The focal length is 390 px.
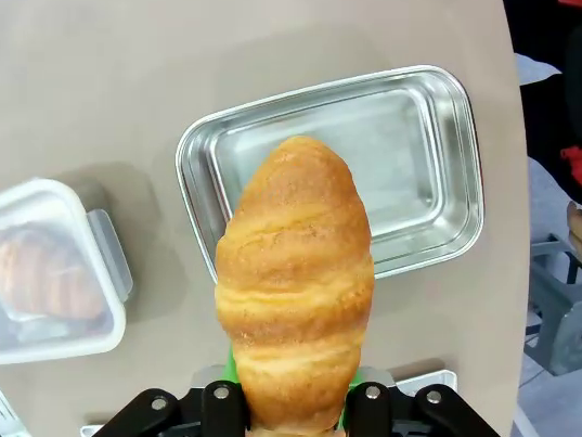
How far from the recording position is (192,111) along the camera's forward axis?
0.27 meters

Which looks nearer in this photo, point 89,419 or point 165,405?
point 165,405

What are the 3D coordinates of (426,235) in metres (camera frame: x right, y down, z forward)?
(0.099, 0.012, 0.277)

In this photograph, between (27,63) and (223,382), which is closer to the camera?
(223,382)

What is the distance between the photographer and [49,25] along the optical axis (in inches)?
9.74

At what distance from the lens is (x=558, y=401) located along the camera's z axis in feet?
4.96

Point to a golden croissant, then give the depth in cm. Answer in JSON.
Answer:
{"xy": [297, 293], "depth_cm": 10.1}

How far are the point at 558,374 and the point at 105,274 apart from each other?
123.5 cm

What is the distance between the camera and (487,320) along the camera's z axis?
328mm

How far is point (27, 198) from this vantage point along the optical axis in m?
0.24

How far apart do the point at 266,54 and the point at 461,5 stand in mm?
155

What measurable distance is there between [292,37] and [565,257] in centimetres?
144.1

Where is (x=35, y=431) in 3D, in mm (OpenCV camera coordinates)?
(-327, 267, 370)

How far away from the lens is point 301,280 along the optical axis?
0.331ft

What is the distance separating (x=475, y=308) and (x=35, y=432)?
0.53 meters

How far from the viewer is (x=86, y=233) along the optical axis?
0.758ft

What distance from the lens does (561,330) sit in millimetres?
881

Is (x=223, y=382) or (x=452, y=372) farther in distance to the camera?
(x=452, y=372)
